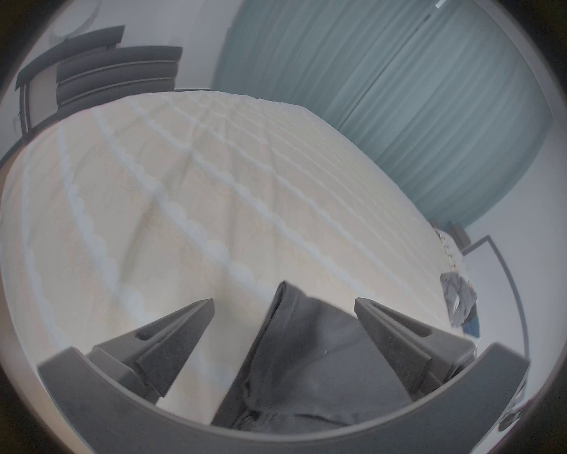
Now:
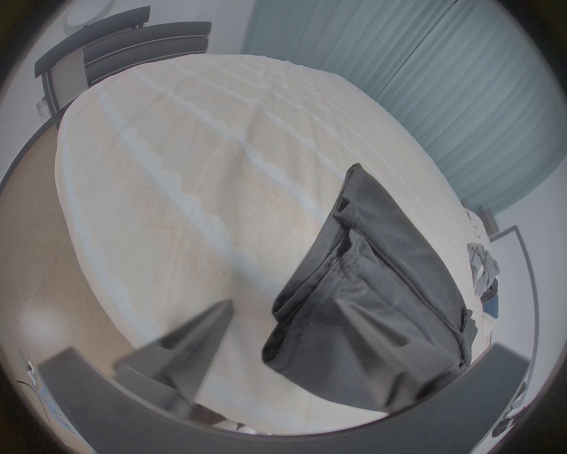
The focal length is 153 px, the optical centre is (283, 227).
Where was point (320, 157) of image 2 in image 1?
[232, 273]
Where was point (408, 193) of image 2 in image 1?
[369, 264]
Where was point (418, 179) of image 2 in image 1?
[383, 229]
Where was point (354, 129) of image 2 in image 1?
[302, 189]
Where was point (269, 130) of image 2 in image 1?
[160, 240]
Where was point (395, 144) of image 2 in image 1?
[357, 188]
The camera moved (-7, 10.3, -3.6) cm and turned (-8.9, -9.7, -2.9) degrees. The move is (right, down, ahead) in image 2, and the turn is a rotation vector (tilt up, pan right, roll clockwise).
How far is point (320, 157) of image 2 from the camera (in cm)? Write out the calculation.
In image 1: (232, 273)
Lens distortion: small
Without the rotation = (232, 273) rotated by (8.9, 9.7, 2.9) degrees = (259, 245)
Shift in y = 245 - 157 = 88 px
Pixels from centre = 245 - 227 = 18 px
Depth = (focal length · move down - pixels from centre · move ahead) / shift = (153 · 10.3 - 18 · (-3.6)) / 88 = (1575.9 - (-64.8)) / 88 = 1640.7 / 88 = 18.6 cm
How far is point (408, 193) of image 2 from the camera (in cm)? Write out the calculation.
In image 1: (369, 264)
Lens distortion: too large to triangulate
Depth ≈ 24.9 cm
